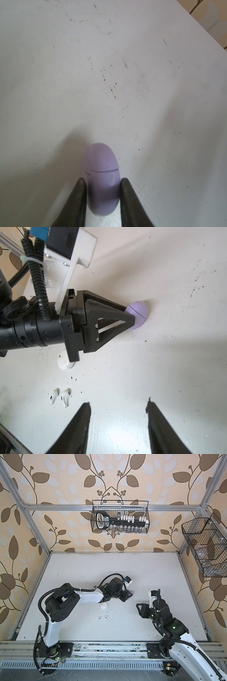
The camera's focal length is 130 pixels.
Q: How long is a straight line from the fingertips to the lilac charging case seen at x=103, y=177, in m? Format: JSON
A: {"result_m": 0.014}
